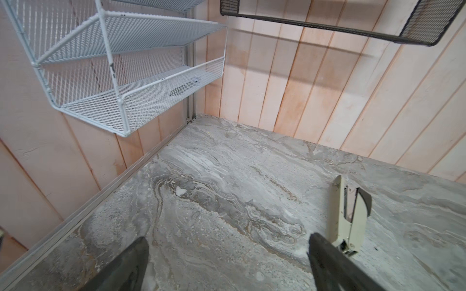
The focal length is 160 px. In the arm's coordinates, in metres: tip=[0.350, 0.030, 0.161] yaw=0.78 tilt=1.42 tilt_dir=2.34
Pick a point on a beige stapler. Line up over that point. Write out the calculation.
Beige stapler: at (350, 205)
Going straight down, the gripper lands: below the picture
Offset right in the picture ~ 0.237 m
Offset up in the picture ~ 0.136 m
Picture right, in the arm's axes = (cos(yaw), sin(yaw)) = (cos(0.78), sin(0.78)) = (0.711, 0.703)
Picture up, in the arm's axes = (-sin(yaw), cos(yaw)) = (-0.703, 0.711)
Move = offset right * picture right + offset up * picture up = 0.237 * (0.711, 0.703) + 0.136 * (-0.703, 0.711) = (0.073, 0.263) m
Target = tip + move = (0.350, 0.030) + (0.073, 0.263) = (0.423, 0.293) m
Length of the move = sqrt(0.073**2 + 0.263**2) = 0.273 m
Lined up before moving (within 0.02 m)? 0.273 >= 0.02, so no
